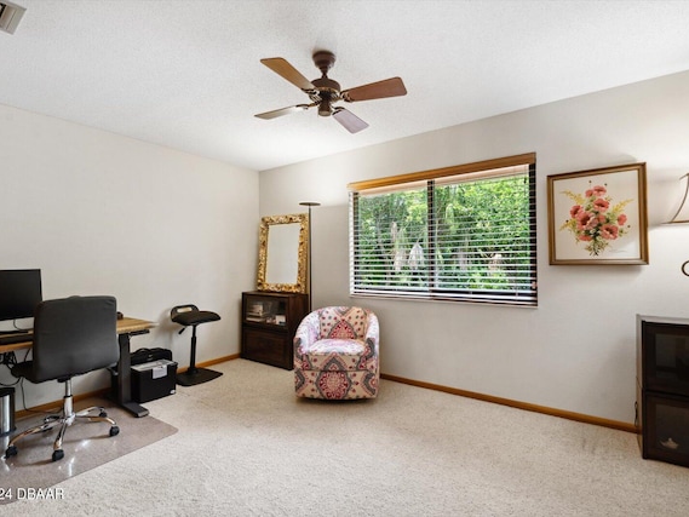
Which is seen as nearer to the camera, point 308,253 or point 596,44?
point 596,44

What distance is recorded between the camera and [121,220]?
139 inches

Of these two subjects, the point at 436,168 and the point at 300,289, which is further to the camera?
the point at 300,289

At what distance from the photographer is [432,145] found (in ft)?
11.1

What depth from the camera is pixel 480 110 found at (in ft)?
9.56

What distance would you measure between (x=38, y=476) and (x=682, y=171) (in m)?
4.48

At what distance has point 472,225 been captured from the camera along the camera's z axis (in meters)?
3.22

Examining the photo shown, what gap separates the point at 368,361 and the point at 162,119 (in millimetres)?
2793

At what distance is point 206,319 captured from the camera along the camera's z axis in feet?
12.1

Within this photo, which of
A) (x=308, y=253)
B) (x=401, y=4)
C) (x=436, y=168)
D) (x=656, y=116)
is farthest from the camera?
(x=308, y=253)

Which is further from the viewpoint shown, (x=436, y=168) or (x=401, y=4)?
(x=436, y=168)

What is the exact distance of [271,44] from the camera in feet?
6.70

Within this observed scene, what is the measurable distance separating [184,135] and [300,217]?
5.00 ft

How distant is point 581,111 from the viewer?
8.60ft

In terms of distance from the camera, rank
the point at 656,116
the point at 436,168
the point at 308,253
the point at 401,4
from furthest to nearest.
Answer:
the point at 308,253 → the point at 436,168 → the point at 656,116 → the point at 401,4

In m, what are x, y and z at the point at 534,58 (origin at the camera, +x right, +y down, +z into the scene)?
(1.19, -1.25, 2.14)

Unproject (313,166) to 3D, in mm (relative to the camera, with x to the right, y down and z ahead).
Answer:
(-383, -1136, 4312)

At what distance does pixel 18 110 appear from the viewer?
2950 millimetres

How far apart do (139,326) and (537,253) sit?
11.1 feet

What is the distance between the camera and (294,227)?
4.43 metres

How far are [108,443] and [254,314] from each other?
7.12ft

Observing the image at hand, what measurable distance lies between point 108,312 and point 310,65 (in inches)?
87.0

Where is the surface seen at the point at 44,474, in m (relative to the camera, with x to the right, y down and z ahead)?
(-1.76, 1.26, 2.10)
